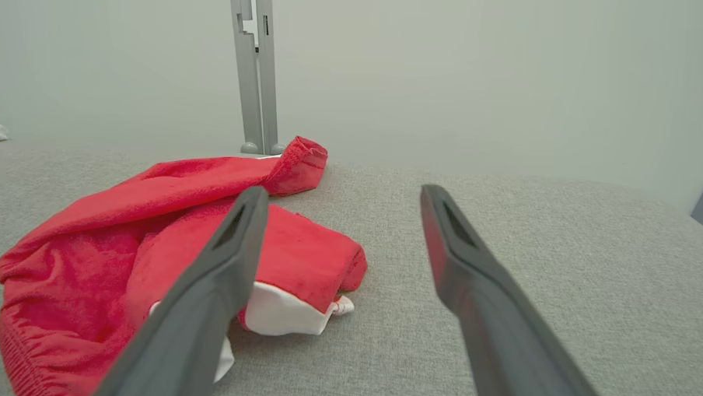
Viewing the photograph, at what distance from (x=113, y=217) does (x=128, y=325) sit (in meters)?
0.078

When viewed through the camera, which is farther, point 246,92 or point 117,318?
point 246,92

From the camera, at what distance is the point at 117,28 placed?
2.328 ft

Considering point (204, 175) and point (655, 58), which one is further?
point (655, 58)

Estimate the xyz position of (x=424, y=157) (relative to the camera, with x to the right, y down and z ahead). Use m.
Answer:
(0.153, -0.087, 0.825)

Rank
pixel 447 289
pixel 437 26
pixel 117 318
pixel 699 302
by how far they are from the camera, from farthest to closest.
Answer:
pixel 437 26, pixel 699 302, pixel 117 318, pixel 447 289

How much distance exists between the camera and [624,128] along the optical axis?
0.779 m

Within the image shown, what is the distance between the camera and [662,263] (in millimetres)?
345

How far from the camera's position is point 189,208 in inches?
12.17

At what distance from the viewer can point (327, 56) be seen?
2.376 ft

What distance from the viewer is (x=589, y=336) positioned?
0.268 meters

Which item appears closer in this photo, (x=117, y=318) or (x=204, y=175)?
(x=117, y=318)

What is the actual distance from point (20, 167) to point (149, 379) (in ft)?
1.670

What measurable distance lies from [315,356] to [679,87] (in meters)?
0.868

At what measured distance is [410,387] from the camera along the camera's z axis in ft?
0.748

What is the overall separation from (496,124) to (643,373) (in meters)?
0.604

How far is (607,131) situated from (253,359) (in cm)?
82.5

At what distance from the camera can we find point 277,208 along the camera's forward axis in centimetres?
29.7

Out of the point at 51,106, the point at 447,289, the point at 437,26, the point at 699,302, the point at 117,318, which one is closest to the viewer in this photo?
the point at 447,289

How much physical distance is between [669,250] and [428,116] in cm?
48.5

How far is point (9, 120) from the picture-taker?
32.37 inches

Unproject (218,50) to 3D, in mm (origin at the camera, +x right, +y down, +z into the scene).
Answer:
(-266, -292, 728)

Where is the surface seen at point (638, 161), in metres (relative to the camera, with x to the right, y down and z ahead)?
(0.593, -0.076, 0.813)
